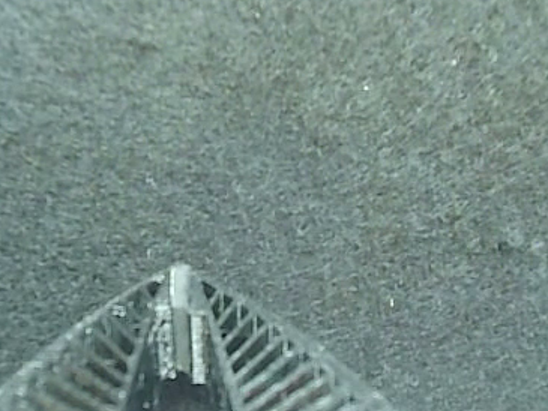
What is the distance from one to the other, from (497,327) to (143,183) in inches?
2.99

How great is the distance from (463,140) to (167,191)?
0.060 metres

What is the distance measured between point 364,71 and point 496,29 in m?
0.028

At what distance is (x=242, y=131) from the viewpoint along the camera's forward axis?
0.443ft

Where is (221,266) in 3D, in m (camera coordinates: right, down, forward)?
(-0.010, 0.012, 0.135)

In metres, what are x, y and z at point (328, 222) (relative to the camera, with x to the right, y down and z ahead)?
(0.011, 0.003, 0.136)

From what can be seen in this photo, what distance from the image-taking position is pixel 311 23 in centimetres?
13.5

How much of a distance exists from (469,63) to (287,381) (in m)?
0.076

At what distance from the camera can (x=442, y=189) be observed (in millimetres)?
138

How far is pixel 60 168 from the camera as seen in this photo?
132 millimetres

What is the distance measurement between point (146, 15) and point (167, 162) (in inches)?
1.15

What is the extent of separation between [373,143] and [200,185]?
0.035 m

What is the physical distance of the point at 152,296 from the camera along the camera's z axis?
11.8 cm

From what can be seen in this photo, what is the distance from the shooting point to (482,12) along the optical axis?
0.138 metres

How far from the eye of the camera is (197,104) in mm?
134

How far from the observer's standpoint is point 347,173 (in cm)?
13.6

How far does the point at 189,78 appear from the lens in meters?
0.134

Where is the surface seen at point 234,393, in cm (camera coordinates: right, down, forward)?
(-0.6, 2.7, 9.7)
